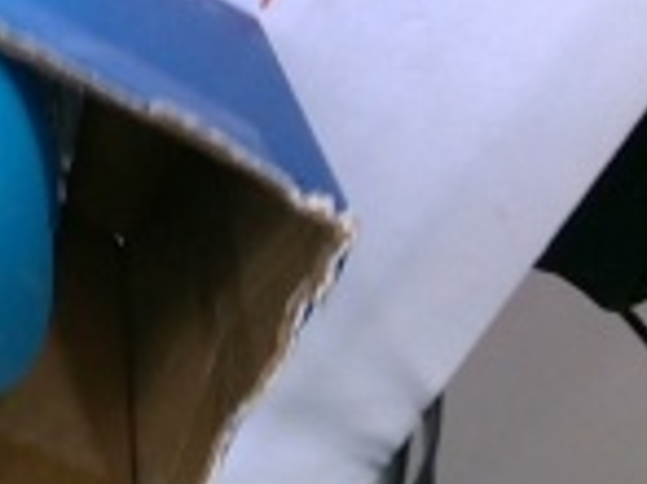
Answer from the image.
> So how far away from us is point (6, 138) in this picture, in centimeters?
Point (6, 138) appears at a camera distance of 16.4 cm.
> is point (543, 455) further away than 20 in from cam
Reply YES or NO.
YES
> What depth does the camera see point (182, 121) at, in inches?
The range from the camera to point (182, 121) is 6.6 in.
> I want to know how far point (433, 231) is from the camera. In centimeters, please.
The distance from the camera to point (433, 231) is 38.2 cm.
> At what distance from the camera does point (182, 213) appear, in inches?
In camera coordinates, point (182, 213) has a depth of 12.0 in.
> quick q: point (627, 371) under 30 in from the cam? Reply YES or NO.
NO
